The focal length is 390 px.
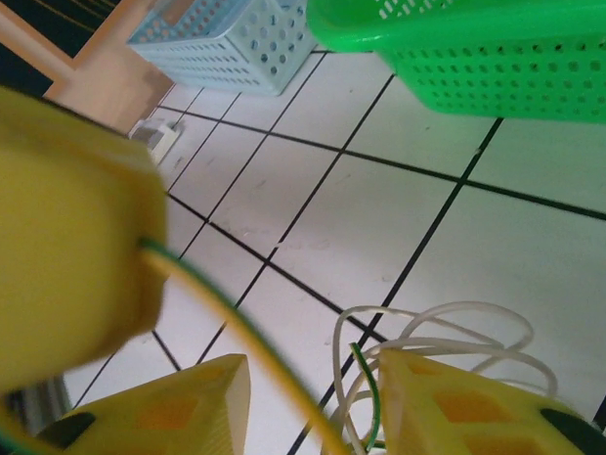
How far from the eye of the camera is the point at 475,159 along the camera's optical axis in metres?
0.222

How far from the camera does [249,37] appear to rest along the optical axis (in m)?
0.336

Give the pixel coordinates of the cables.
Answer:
[430, 343]

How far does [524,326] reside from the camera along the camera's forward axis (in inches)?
6.57

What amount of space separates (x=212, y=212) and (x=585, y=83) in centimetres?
28.4

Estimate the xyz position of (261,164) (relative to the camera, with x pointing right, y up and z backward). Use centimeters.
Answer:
(-3.7, 5.6, -34.5)

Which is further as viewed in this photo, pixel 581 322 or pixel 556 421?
pixel 581 322

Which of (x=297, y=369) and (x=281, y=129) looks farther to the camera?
(x=281, y=129)

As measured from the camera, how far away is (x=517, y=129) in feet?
0.706

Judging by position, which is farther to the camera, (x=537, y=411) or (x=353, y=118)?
(x=353, y=118)

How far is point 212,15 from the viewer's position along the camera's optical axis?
579mm

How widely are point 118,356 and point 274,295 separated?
0.169m

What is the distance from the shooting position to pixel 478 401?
0.070 meters

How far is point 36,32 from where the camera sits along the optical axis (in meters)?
0.533

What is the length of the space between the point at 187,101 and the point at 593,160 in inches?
18.51

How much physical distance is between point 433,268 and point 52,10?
625mm

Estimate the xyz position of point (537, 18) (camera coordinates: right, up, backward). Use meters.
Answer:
(0.074, 0.066, -0.121)

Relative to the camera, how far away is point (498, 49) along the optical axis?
0.160 metres
